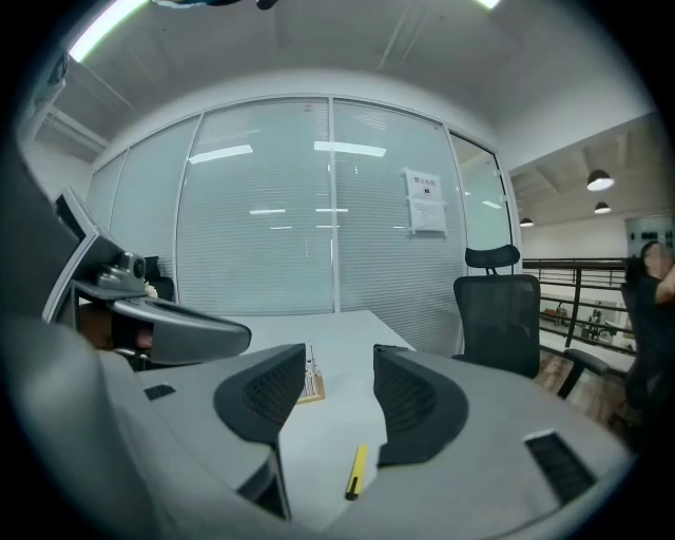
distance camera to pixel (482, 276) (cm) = 74.8
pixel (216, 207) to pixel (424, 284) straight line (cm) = 156.0
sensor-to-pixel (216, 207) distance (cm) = 87.4
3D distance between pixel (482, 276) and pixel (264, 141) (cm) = 168.3
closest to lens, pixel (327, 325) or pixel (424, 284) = pixel (327, 325)
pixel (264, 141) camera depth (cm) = 90.7
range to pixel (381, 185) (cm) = 103.5
